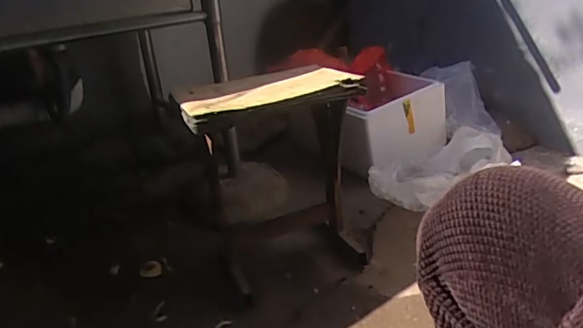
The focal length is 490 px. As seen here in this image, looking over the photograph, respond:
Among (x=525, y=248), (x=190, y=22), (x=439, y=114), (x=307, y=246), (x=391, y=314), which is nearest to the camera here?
(x=525, y=248)

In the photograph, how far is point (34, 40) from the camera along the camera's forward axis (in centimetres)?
109.8

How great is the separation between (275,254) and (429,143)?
70.1cm

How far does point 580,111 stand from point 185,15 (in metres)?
1.153

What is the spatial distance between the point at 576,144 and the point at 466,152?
18.30 inches

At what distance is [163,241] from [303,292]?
451 mm

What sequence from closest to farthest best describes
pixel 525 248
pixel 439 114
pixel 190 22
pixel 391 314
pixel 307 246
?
pixel 525 248 < pixel 391 314 < pixel 307 246 < pixel 190 22 < pixel 439 114

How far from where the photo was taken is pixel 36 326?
1027 millimetres

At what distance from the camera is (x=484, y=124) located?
1.602m

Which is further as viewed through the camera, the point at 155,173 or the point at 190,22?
the point at 155,173

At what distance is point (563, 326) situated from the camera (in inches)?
11.59

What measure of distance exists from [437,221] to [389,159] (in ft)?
3.792

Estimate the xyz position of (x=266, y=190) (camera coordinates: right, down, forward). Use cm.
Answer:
(-7.0, 7.5, 139.7)

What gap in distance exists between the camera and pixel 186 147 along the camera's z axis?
174.9cm

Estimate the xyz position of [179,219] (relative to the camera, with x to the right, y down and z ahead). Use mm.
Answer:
(-323, 159, 1417)

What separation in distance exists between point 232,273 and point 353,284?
26.2cm

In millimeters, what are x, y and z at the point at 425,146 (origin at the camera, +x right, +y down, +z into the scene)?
(424, -56, 1566)

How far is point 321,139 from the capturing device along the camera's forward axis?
3.533 feet

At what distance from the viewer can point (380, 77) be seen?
1628 mm

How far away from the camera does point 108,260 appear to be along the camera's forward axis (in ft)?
4.051

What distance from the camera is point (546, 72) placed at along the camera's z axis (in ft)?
4.927

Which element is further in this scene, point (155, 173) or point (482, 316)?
point (155, 173)

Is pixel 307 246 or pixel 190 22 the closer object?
pixel 307 246
